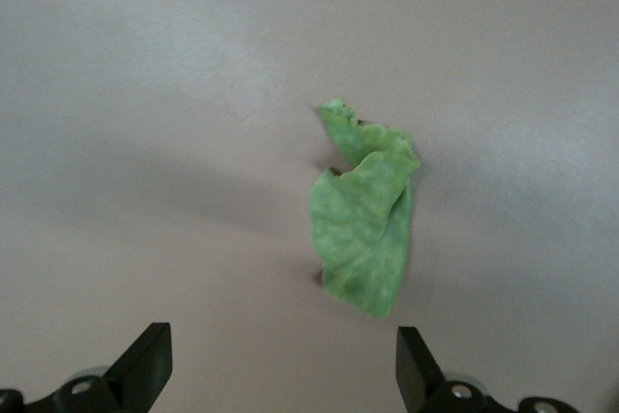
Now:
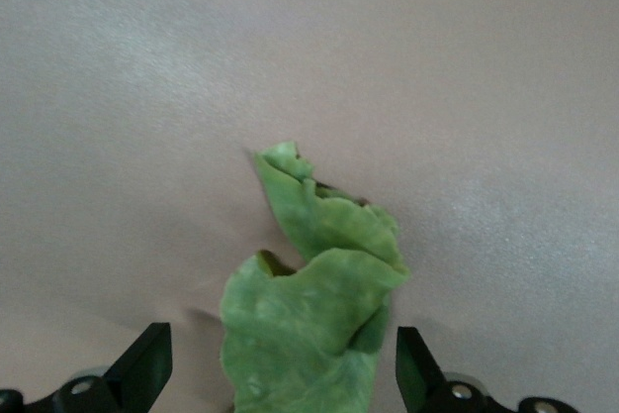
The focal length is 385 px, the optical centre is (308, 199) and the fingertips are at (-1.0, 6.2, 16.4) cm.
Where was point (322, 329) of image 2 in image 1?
[372, 204]
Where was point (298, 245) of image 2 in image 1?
[351, 160]
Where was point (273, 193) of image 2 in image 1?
[332, 130]
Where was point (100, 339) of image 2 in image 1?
[235, 241]
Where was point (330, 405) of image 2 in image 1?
[383, 255]
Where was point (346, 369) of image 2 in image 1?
[390, 230]
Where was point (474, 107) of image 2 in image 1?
[451, 58]
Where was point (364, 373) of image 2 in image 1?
[402, 231]
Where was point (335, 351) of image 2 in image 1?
[382, 218]
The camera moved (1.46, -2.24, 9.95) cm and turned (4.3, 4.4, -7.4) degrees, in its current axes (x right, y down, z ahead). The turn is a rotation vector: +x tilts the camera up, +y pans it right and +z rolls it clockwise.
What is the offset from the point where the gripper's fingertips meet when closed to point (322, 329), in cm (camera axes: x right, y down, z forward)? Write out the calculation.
Match in image 1: (372, 204)
Lens distortion: small
Corrected for the turn = (372, 204) rotated by (-4.3, -4.4, 7.4) degrees = (339, 239)
Parallax in y = 239 - 329 = -90 px
Pixels from centre = 239 - 199 = 40 px
Depth = (focal length · move down - pixels from centre · move ahead) / parallax = (385 · (-2.24) - 40 · 9.95) / (-90) = (-862.4 - 398) / (-90) = -1260.4 / (-90) = 14.0 cm
Right of the camera = (x - centre x) · depth / focal length = (322 - 308) · 14.0 / 385 = 0.5 cm
Down from the camera = (y - centre y) · depth / focal length = (329 - 199) · 14.0 / 385 = 4.7 cm
From the fingertips = (right, down, depth) - fingertips = (0.5, 4.7, 14.0) - (-1.0, 6.2, 16.4) = (1.5, -1.5, -2.4) cm
Between the fingers? maybe
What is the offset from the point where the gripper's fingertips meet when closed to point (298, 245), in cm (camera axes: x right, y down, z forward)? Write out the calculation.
Match in image 1: (351, 160)
Lens distortion: small
Corrected for the turn = (351, 160) rotated by (-4.3, -4.4, 7.4) degrees = (324, 193)
Parallax in y = 193 - 245 = -52 px
Pixels from centre = 193 - 199 = -6 px
Depth = (focal length · move down - pixels from centre · move ahead) / parallax = (385 · (-2.24) - (-6) · 9.95) / (-52) = (-862.4 - (-59.7)) / (-52) = -802.7 / (-52) = 15.4 cm
Right of the camera = (x - centre x) · depth / focal length = (298 - 308) · 15.4 / 385 = -0.4 cm
Down from the camera = (y - centre y) · depth / focal length = (245 - 199) · 15.4 / 385 = 1.8 cm
From the fingertips = (right, down, depth) - fingertips = (-0.4, 1.8, 15.4) - (-1.0, 6.2, 16.4) = (0.6, -4.4, -1.0) cm
Between the fingers? no
